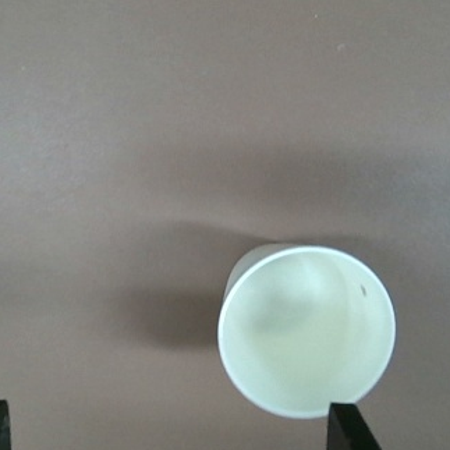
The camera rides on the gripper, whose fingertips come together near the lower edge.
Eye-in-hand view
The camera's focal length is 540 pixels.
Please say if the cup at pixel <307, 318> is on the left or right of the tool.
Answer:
right
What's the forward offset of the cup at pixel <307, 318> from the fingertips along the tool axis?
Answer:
14 centimeters
